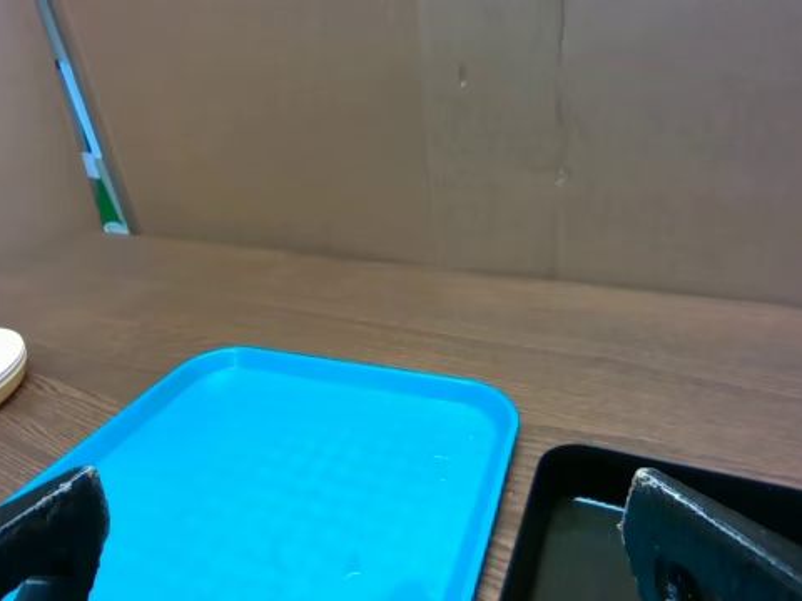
jaw tips to the tray at x=251, y=451 forward along the gripper's axis	240 mm.
side shift to align with the tray at x=251, y=451	83 mm left.
